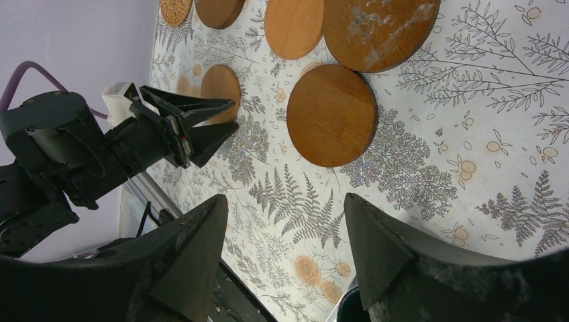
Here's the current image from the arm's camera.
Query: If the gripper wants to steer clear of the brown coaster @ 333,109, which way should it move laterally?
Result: Left
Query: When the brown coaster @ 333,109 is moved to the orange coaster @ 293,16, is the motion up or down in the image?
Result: Up
